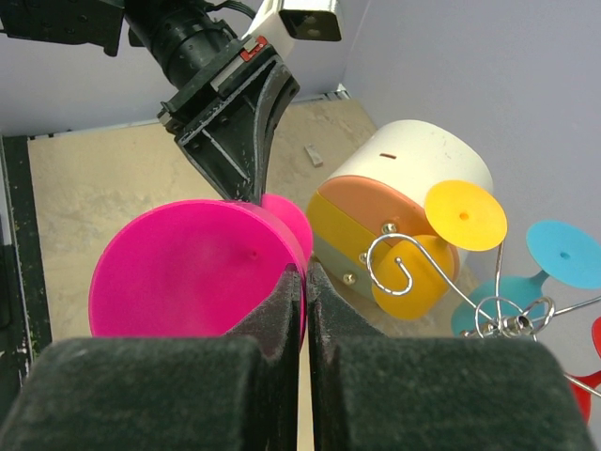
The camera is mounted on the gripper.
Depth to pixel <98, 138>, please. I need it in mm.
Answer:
It's roughly 693 mm from the lens.
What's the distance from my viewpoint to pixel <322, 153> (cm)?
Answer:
It's 80.1 cm away.
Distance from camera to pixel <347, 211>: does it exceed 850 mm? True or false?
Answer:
false
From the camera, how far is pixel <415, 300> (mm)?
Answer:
407 mm or so.
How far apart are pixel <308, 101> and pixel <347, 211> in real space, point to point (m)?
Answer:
Approximately 0.505 m.
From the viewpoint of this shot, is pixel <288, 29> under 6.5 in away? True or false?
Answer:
false
